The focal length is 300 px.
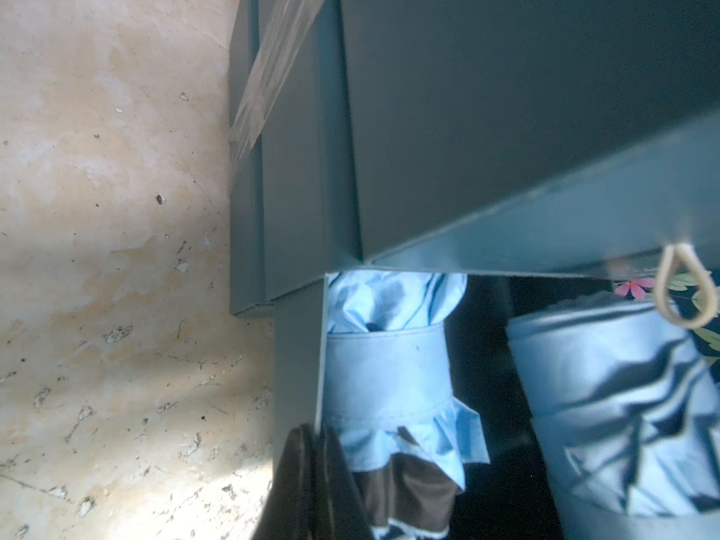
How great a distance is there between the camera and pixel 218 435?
0.593ft

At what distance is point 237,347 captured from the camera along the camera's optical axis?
19.8 centimetres

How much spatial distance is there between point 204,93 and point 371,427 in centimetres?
24.8

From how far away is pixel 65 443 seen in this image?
0.139 metres

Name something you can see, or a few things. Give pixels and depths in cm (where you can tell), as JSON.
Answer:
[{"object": "drawer", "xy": [298, 364]}, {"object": "dark cabinet", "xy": [507, 117], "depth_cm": 5.3}]

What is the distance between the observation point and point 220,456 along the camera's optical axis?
179mm

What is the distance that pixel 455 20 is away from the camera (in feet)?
0.195

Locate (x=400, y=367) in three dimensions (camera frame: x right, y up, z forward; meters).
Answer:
(0.012, -0.030, 0.102)

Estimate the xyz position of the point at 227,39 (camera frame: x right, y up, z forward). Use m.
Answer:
(-0.114, 0.183, 0.243)

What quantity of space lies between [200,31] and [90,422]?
0.903ft

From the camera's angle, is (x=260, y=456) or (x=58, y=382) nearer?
(x=58, y=382)

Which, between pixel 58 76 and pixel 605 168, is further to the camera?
pixel 58 76

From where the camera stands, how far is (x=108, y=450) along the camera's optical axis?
0.486 ft

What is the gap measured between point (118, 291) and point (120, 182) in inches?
2.66

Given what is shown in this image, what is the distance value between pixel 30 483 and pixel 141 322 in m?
0.088

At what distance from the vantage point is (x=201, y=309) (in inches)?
7.44

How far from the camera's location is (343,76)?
86mm

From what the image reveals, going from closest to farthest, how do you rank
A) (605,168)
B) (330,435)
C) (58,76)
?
1. (605,168)
2. (330,435)
3. (58,76)
